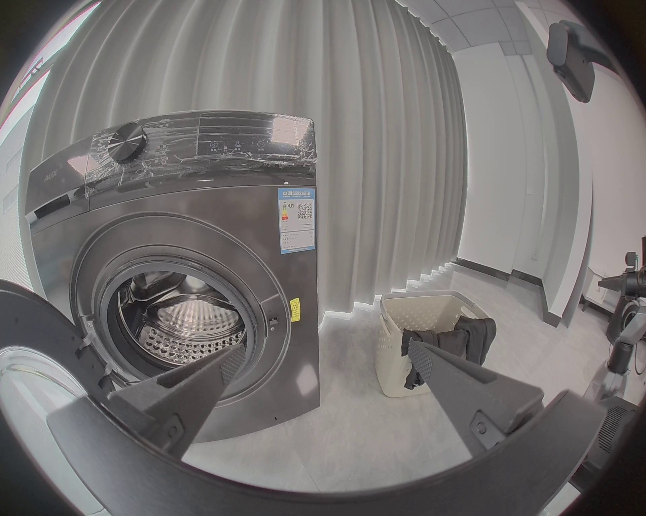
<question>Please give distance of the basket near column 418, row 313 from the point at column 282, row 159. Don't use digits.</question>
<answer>Thirty inches.</answer>
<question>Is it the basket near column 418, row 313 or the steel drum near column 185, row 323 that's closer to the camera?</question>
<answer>The steel drum.</answer>
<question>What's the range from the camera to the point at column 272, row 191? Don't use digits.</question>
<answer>Ten inches.</answer>
